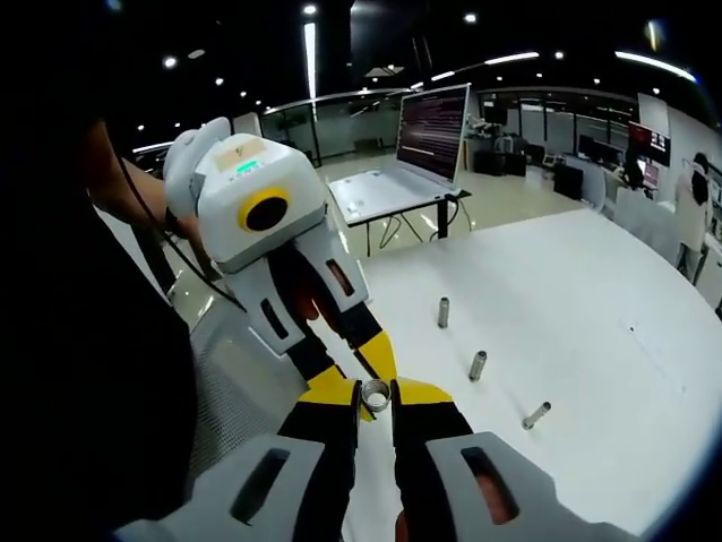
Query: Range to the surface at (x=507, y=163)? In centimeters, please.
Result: 391.5 cm.
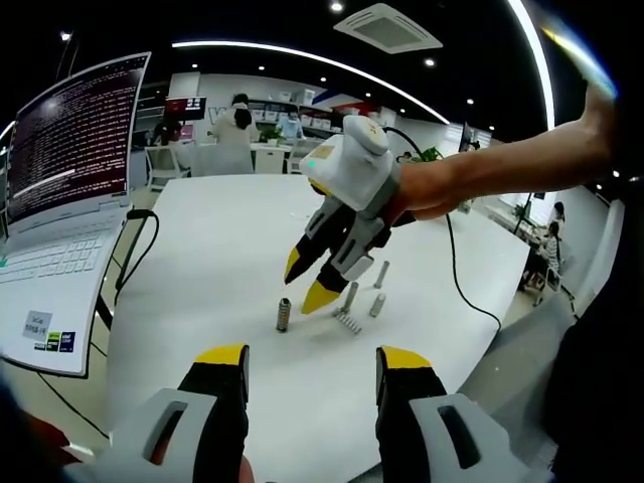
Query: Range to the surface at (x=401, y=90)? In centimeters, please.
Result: 370.1 cm.
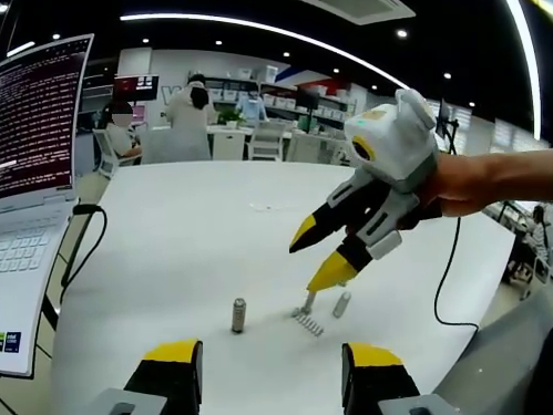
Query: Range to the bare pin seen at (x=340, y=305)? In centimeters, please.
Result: 33.4 cm.
